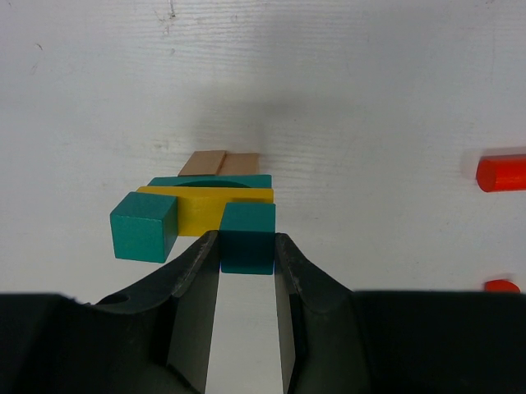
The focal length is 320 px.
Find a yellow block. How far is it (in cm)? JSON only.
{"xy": [200, 204], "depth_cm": 16.4}
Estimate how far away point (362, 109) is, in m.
0.23
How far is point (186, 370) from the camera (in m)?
0.08
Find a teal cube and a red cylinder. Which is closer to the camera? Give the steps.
Teal cube: at (143, 222), depth ~ 14.3 cm
Red cylinder: at (499, 172), depth ~ 22.3 cm
Depths: 14.3 < 22.3
Closer to the camera: teal cube
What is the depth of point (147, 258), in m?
0.15
